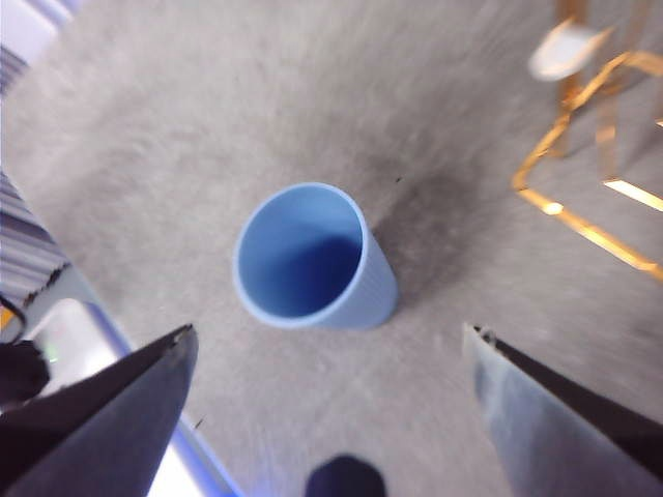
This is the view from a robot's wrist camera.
[request] How far should the hand move laterally to line up with the pale blue ribbed cup seen at <309, 263>?
[A] 21 mm right
[B] 21 mm left
[reply] [B]
[request] Could you estimate how far the pale blue ribbed cup seen at <309, 263> is from the camera?
[A] 334 mm
[B] 515 mm
[C] 792 mm
[D] 217 mm
[reply] [A]
